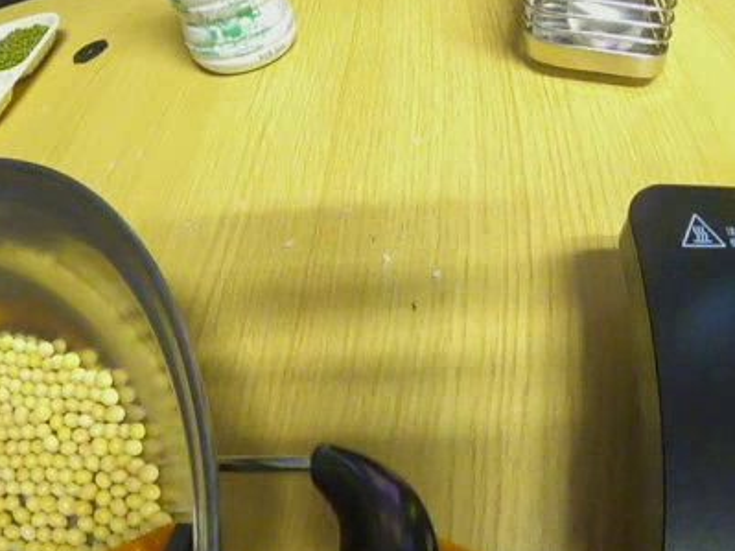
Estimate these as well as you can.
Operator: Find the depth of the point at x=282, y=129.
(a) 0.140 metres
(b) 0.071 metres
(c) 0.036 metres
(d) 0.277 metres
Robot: d
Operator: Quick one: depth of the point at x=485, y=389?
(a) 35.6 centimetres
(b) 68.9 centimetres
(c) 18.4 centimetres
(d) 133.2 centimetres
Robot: c
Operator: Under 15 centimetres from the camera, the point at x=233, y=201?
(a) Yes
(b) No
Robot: b
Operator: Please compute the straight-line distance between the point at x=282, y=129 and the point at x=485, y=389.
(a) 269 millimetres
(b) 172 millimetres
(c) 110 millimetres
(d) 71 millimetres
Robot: b
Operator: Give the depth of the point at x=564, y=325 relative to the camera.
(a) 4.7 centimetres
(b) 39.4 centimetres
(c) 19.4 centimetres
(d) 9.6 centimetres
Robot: c
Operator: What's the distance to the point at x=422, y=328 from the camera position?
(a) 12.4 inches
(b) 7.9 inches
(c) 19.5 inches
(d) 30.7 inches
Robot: b
